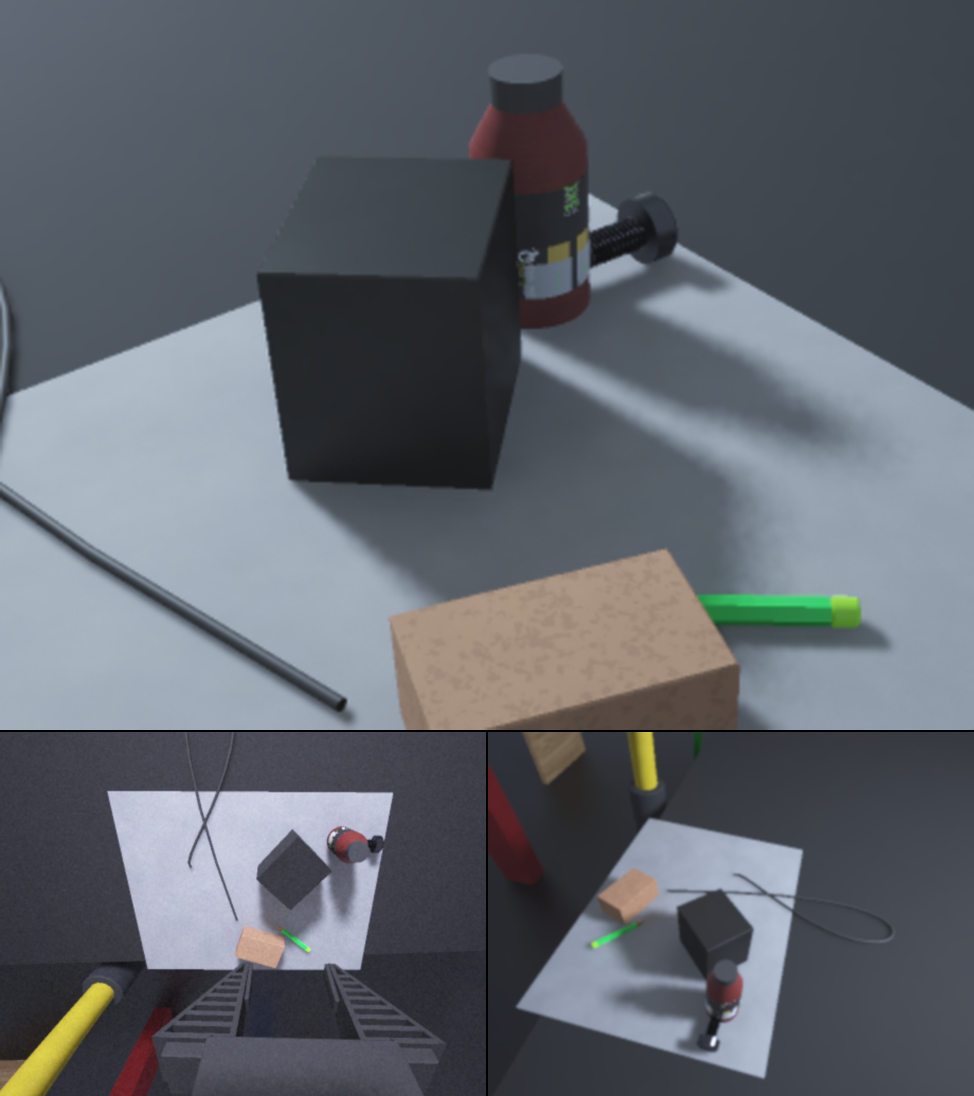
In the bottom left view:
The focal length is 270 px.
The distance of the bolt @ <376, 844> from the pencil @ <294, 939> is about 237 millimetres.
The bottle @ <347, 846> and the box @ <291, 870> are 90 millimetres apart.
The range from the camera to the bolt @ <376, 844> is 444 millimetres.
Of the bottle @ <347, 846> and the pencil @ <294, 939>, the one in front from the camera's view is the bottle.
